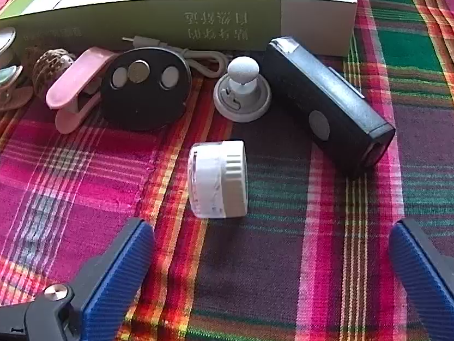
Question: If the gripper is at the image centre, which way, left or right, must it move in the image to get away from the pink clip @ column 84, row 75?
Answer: right

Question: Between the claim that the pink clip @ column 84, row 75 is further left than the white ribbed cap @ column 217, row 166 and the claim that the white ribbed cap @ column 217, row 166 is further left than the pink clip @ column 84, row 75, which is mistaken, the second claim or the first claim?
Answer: the second claim

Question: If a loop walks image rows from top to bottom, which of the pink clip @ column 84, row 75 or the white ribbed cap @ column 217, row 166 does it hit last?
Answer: the white ribbed cap

